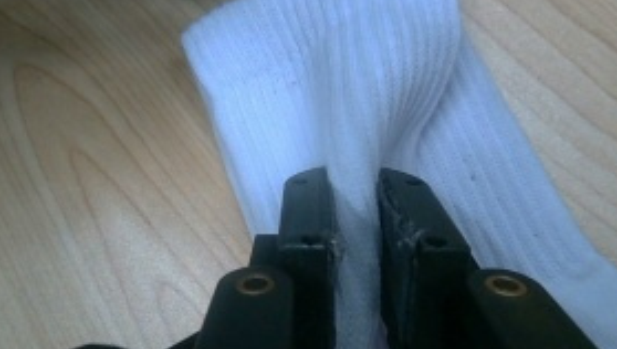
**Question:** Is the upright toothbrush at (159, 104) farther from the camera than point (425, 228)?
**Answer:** can't see any upright toothbrush

**Question:** How far from point (60, 49) is point (447, 89) in mm? Roughly is fine. Don't use digits.
**Answer:** one hundred twenty-one millimetres

**Question:** If I'm looking through this camera, how far away is point (67, 142) in mm? Roughly is fine. Don't use digits.
**Answer:** one hundred forty-two millimetres

